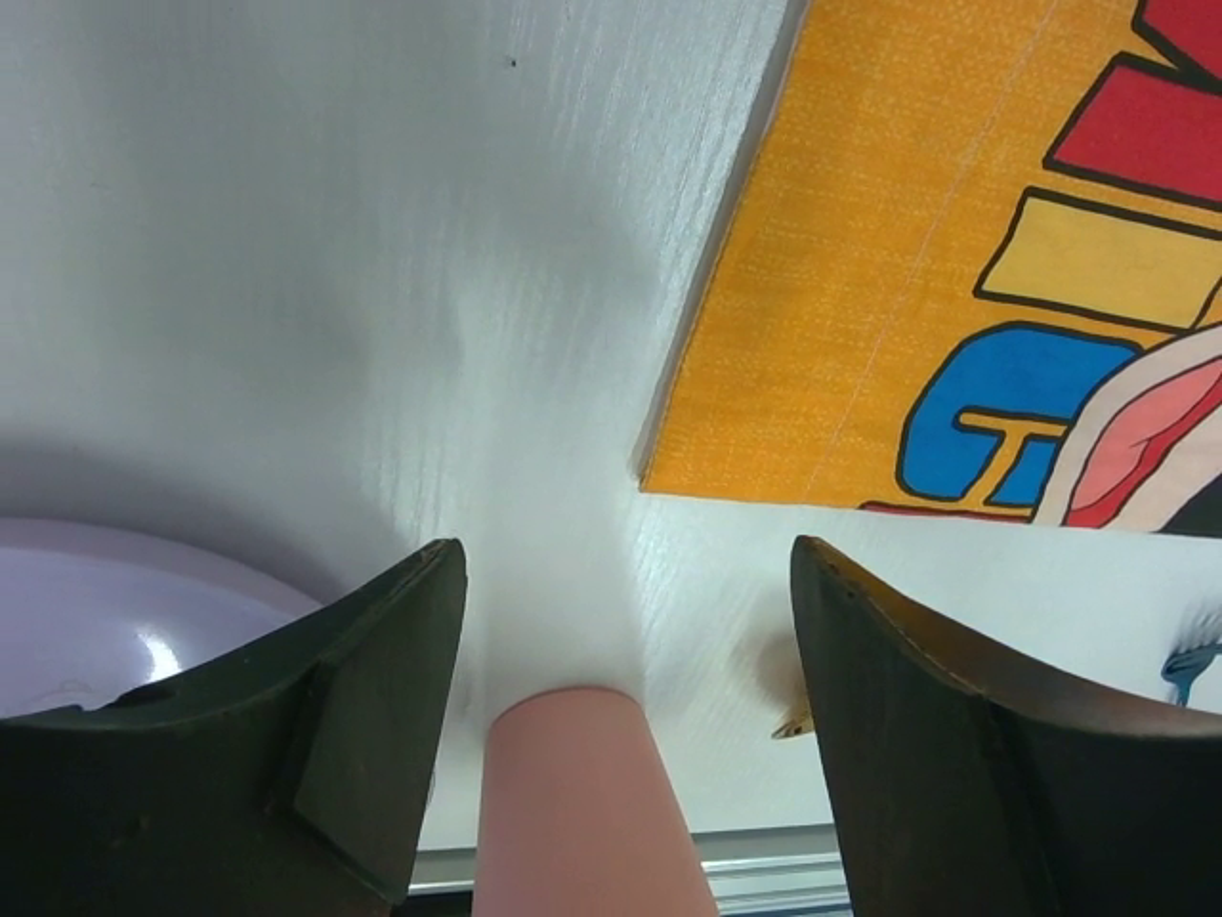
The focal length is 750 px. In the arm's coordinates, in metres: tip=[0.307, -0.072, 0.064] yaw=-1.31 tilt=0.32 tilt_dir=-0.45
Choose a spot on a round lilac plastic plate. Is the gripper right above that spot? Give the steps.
Round lilac plastic plate: pixel (107, 610)
Spot straight below the gripper: (585, 422)
Gap right in the image ≈ -0.130 m
Gap up in the image ≈ -0.043 m
Image right, in the arm's axes = (cos(yaw), sin(yaw)) = (cos(-1.31), sin(-1.31)) = (0.258, -0.966)
Image up, in the arm's axes = (-sin(yaw), cos(yaw)) = (0.966, 0.258)
Move = gap right * image right + gap up * image up = -0.130 * (0.258, -0.966) + (-0.043) * (0.966, 0.258) = (-0.075, 0.114) m
New position = tip + move = (0.307, -0.072) + (-0.075, 0.114) = (0.232, 0.042) m
Length of the move = sqrt((-0.075)^2 + 0.114^2) = 0.136 m
Lined up (within 0.02 m)? 0.136 >= 0.02, so no
